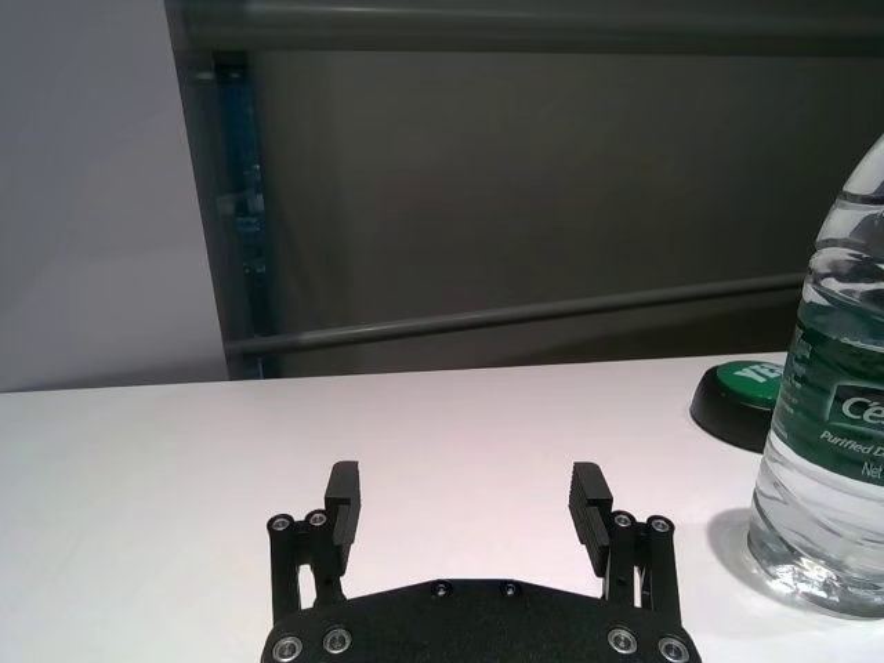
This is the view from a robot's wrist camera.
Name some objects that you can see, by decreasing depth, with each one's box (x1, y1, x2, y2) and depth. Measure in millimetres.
- green push button: [715, 361, 783, 409], 361 mm
- clear plastic water bottle: [749, 137, 884, 617], 227 mm

